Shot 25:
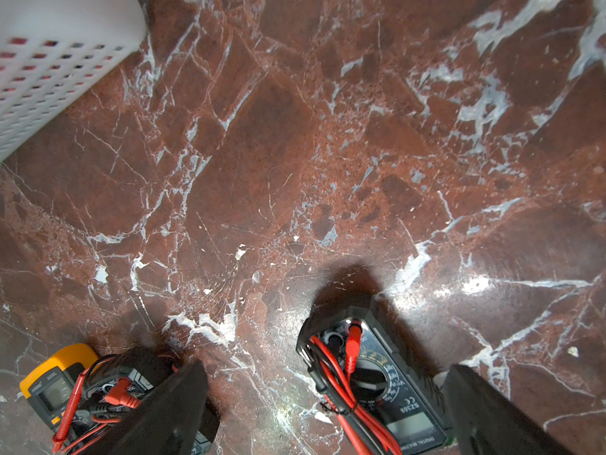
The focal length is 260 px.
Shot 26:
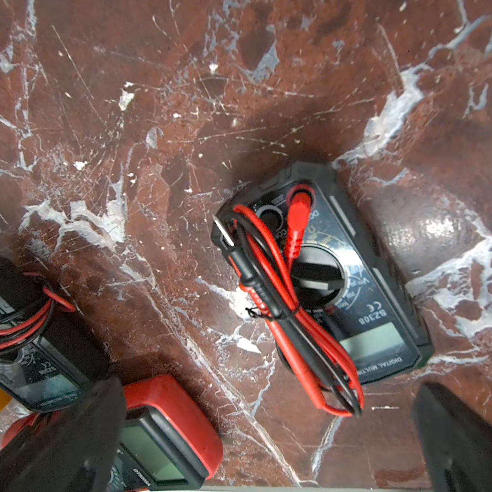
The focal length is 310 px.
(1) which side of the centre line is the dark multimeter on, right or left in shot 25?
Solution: left
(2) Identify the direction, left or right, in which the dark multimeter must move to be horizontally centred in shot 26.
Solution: left
